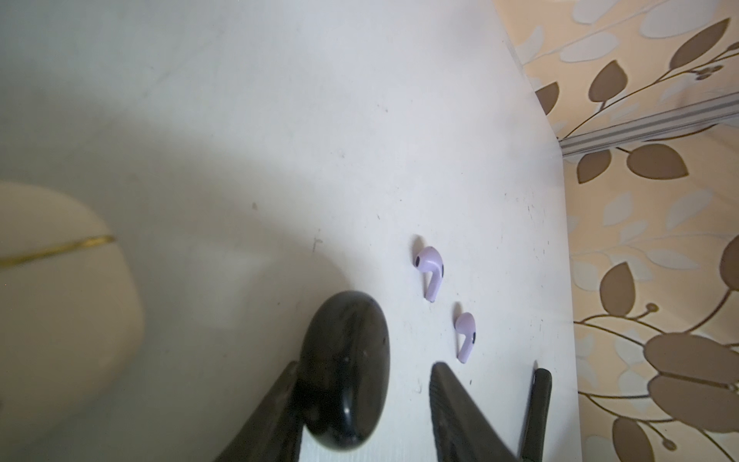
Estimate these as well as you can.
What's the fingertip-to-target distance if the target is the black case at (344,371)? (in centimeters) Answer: The gap between the jaw tips and the black case at (344,371) is about 1.8 cm.
